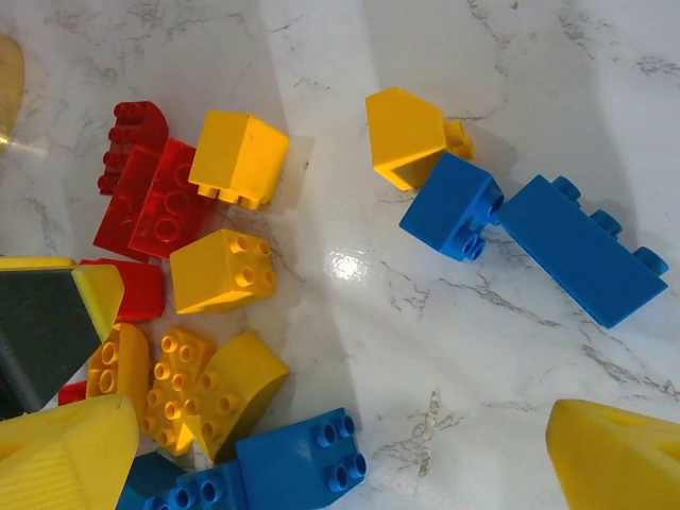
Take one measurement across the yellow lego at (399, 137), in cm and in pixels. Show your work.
True size ≈ 2.9 cm
Endpoints: (372, 153), (442, 115)
Apparent size = √((442 − 372)² + (153 − 115)²) = 80 px
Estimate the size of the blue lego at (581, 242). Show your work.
True size ≈ 4.7 cm
Endpoints: (525, 186), (643, 304)
Apparent size = √((643 − 525)² + (304 − 186)²) = 167 px
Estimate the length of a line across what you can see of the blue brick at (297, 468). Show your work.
True size ≈ 4.7 cm
Endpoints: (245, 485), (356, 450)
Apparent size = √((356 − 245)² + (485 − 450)²) = 116 px
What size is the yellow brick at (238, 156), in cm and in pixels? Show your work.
True size ≈ 4.3 cm
Endpoints: (226, 201), (251, 115)
Apparent size = √((251 − 226)² + (201 − 115)²) = 90 px
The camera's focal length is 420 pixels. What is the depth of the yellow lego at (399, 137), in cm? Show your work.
Depth = focal length × true size ÷ apparent size = 420 × 2.9 ÷ 80 = 15.2 cm
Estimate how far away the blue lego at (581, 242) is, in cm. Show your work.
Depth = focal length × true size ÷ apparent size = 420 × 4.7 ÷ 167 = 11.8 cm
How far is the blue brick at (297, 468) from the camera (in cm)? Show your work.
Depth = focal length × true size ÷ apparent size = 420 × 4.7 ÷ 116 = 17.0 cm
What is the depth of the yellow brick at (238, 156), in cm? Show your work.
Depth = focal length × true size ÷ apparent size = 420 × 4.3 ÷ 90 = 20.1 cm
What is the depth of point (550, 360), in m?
0.151
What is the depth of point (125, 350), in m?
0.239
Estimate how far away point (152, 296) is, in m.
0.250
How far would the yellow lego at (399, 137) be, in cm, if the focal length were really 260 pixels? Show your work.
Depth = focal length × true size ÷ apparent size = 260 × 2.9 ÷ 80 = 9.4 cm
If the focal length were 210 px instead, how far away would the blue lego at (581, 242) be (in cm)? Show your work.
Depth = focal length × true size ÷ apparent size = 210 × 4.7 ÷ 167 = 5.9 cm
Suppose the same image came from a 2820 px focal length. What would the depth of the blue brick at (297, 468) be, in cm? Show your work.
Depth = focal length × true size ÷ apparent size = 2820 × 4.7 ÷ 116 = 114.3 cm
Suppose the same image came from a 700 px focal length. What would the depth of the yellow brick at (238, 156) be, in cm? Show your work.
Depth = focal length × true size ÷ apparent size = 700 × 4.3 ÷ 90 = 33.4 cm
